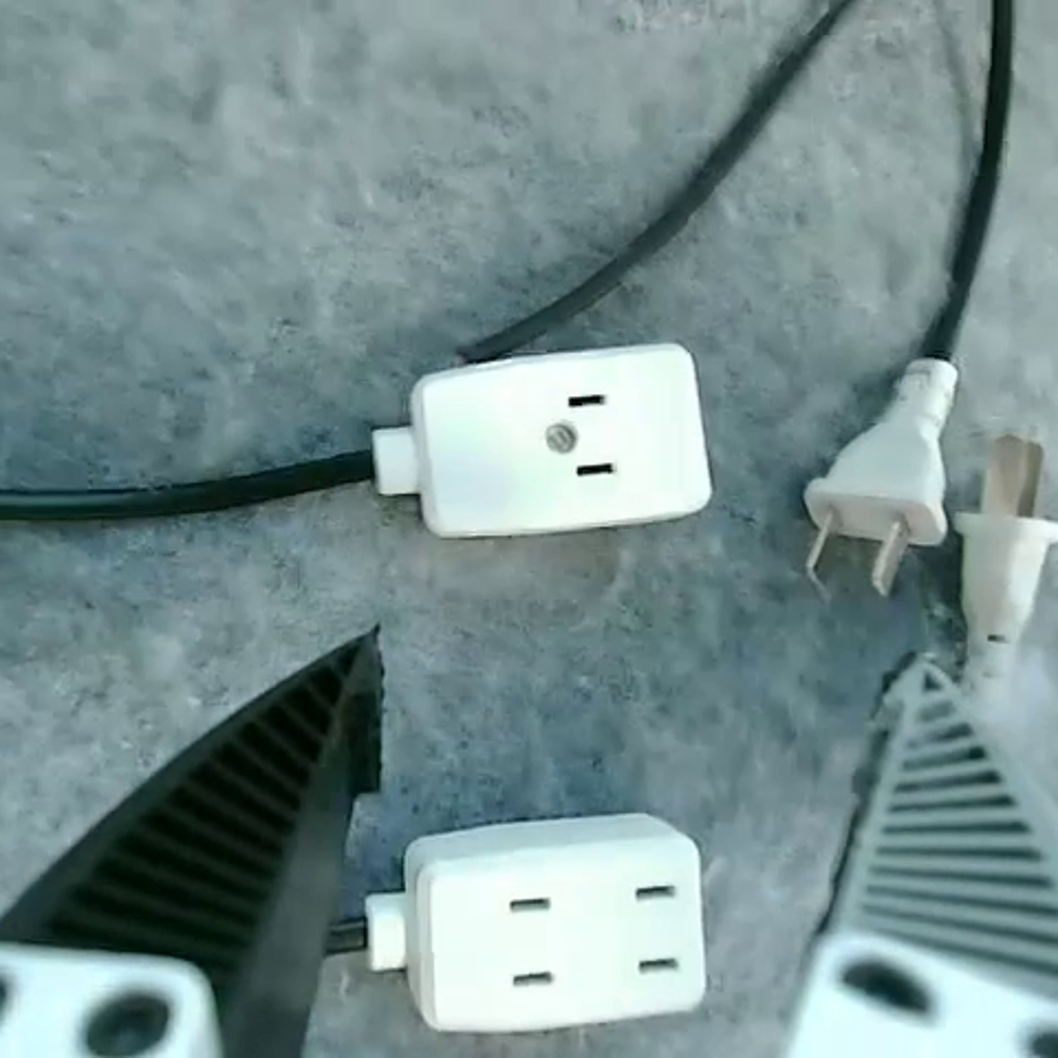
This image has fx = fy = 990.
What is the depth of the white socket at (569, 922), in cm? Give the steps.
Physical size ≈ 5.6 cm
Endpoints: (368, 938), (702, 913)
Size in pixels = sqrt((702 - 368)^2 + (938 - 913)^2) = 335 px
Depth = focal length * physical size / size in pixels = 990 * 5.6 / 335 = 16.5 cm
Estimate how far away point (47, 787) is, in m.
0.191
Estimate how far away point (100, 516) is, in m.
0.201
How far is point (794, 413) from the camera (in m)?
0.207
